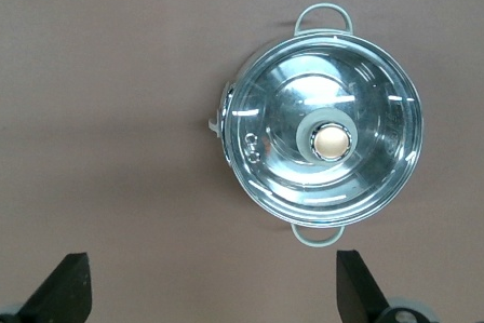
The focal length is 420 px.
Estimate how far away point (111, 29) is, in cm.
62.9
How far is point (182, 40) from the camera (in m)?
0.629
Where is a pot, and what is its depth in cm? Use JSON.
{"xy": [319, 125], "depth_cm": 46.6}
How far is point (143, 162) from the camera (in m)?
0.653
